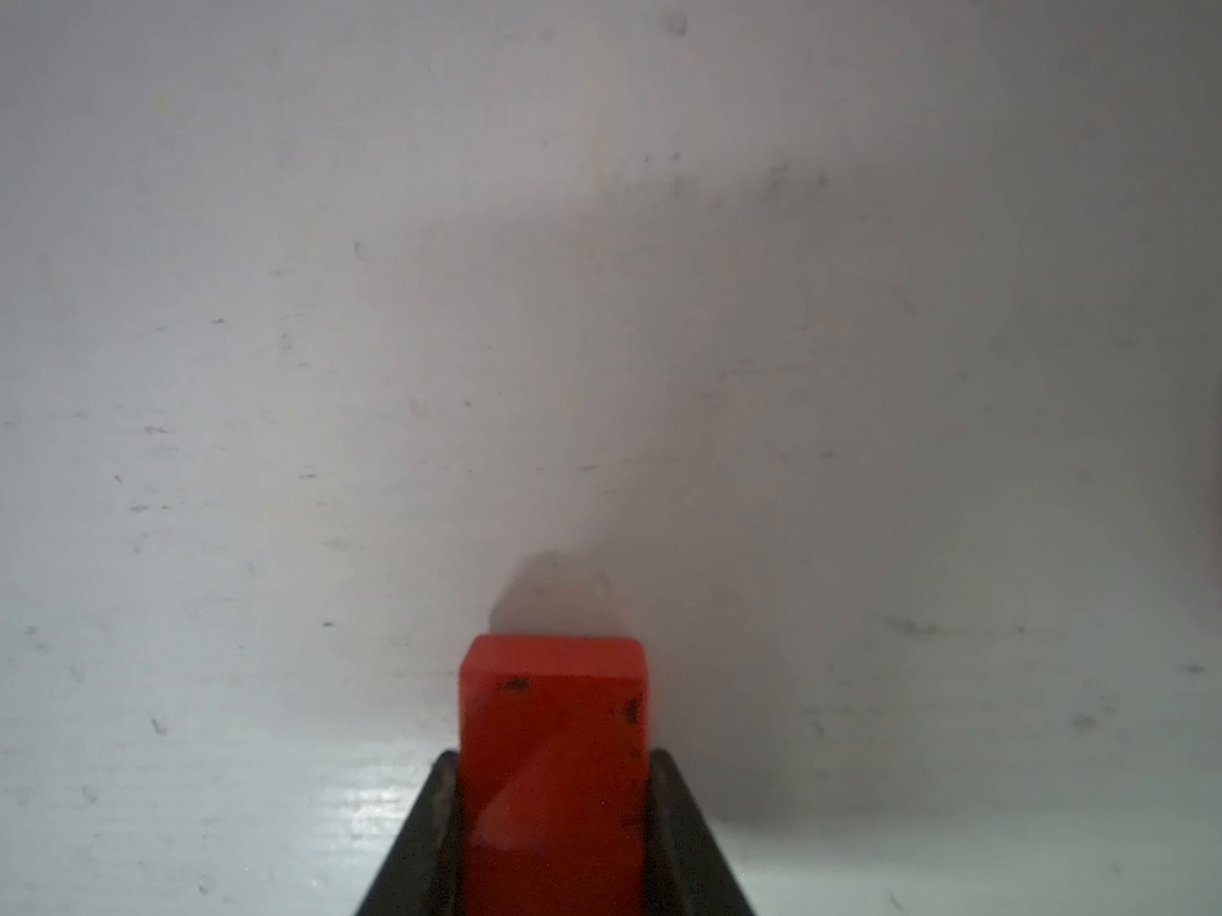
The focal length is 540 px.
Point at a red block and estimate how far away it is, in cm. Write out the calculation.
Pixel: (551, 696)
Edges: (463, 796), (644, 797)
Span in the image = sqrt((644 - 463)^2 + (797 - 796)^2) = 181 px
Actual span ≈ 2.8 cm
Distance from the camera = focal length * actual span / span in the image = 540 * 2.8 / 181 = 8.4 cm
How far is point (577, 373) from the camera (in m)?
0.092
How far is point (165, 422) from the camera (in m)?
0.102
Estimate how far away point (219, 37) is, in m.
0.095
